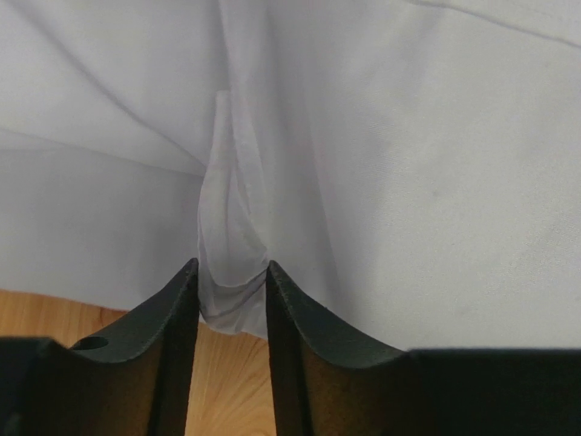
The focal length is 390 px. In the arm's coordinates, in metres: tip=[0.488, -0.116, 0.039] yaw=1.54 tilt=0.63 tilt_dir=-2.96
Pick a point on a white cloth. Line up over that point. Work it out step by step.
White cloth: pixel (362, 140)
Going straight down, the gripper lands at: (232, 271)
Gap right in the image ≈ 0.044 m
Gap up in the image ≈ 0.049 m
Image right, in the arm's axes = (cos(yaw), sin(yaw)) = (cos(1.54), sin(1.54)) = (0.031, 1.000)
Image up, in the arm's axes = (-sin(yaw), cos(yaw)) = (-1.000, 0.031)
Move = gap right * image right + gap up * image up = 0.044 * (0.031, 1.000) + 0.049 * (-1.000, 0.031) = (-0.048, 0.046) m
Target = tip + move = (0.488, -0.116) + (-0.048, 0.046) = (0.440, -0.070) m
Distance to move = sqrt((-0.048)^2 + 0.046^2) = 0.066 m
Lined up before the move (within 0.02 m)? 0.066 >= 0.02, so no
